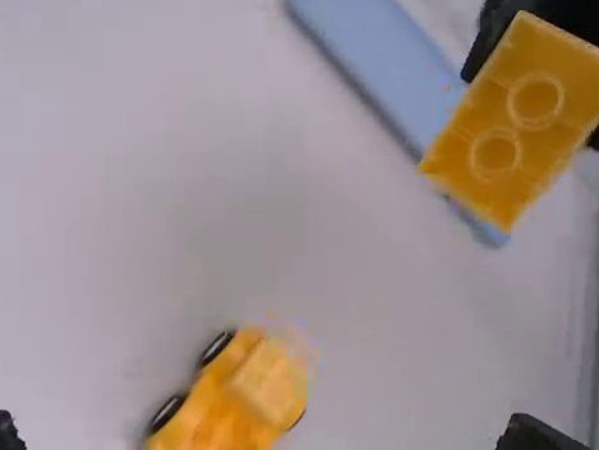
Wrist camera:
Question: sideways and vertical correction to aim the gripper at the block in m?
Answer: 0.065 meters to the right / 0.053 meters up

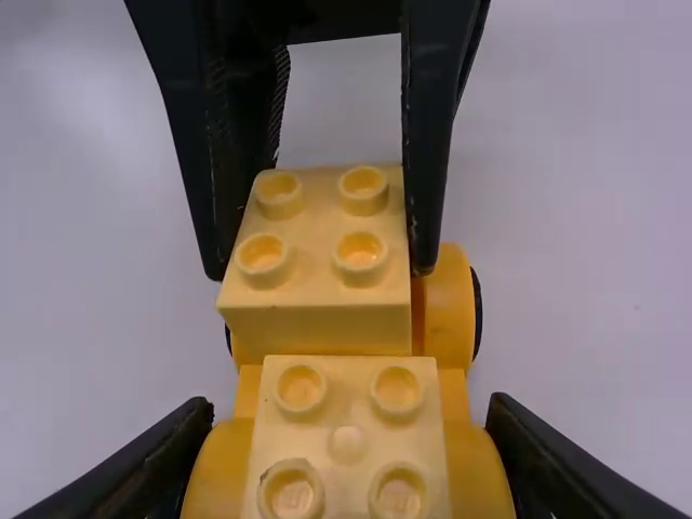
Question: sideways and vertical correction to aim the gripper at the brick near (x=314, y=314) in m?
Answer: 0.006 meters to the left / 0.034 meters up

